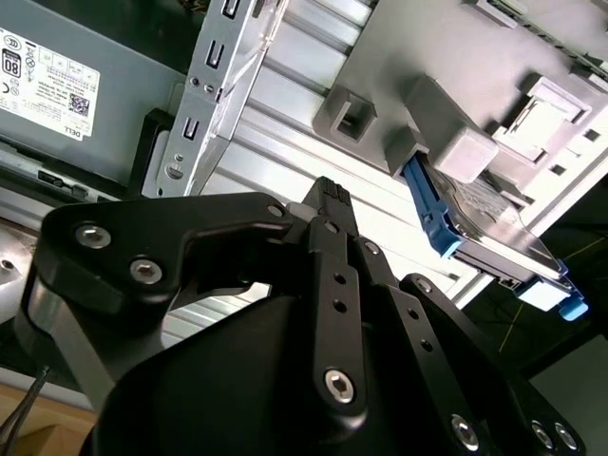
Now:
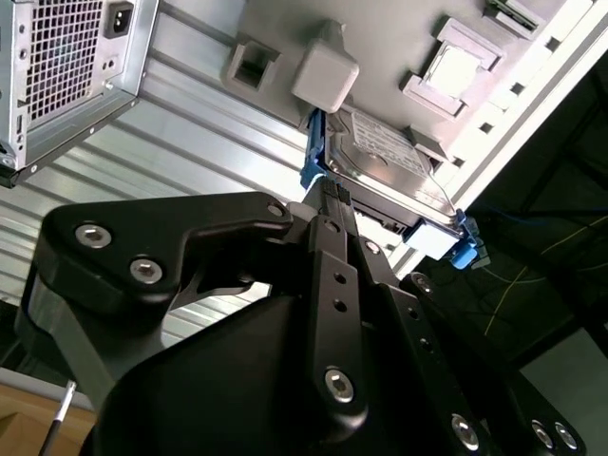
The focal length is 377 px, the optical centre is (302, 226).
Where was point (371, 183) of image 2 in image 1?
[492, 244]
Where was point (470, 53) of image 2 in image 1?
[556, 107]
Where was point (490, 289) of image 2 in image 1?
[508, 297]
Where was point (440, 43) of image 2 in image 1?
[528, 97]
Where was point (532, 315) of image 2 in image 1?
[548, 323]
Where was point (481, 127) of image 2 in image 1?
[553, 169]
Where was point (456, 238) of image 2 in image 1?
[567, 294]
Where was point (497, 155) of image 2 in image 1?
[567, 195]
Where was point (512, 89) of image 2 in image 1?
[587, 136]
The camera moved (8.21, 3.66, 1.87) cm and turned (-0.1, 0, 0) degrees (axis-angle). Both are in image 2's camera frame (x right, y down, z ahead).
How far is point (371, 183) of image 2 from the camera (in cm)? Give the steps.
Match in image 1: (492, 244)
Lens distortion: small
Corrected for the turn = (492, 244) rotated by (0.1, 0, 0) degrees = (492, 243)
Shift in x = 492 − 371 = 121 px
Pixels from centre = 492 − 302 = 190 px
Depth = (focal length × move right − pixels from centre × move ahead) ÷ shift = (377 × 8.21 − 190 × 1.87) ÷ 121 = (3095.17 − 355.3) ÷ 121 = 2739.87 ÷ 121 = 22.6 cm
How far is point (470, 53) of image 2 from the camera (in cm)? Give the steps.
Match in image 1: (556, 107)
Lens distortion: small
Corrected for the turn = (556, 107) rotated by (0.1, 0, 0) degrees = (556, 106)
Shift in x = 556 − 470 = 86 px
Pixels from centre = 556 − 302 = 254 px
Depth = (focal length × move right − pixels from centre × move ahead) ÷ shift = (377 × 8.21 − 254 × 1.87) ÷ 86 = (3095.17 − 474.98) ÷ 86 = 2620.19 ÷ 86 = 30.5 cm
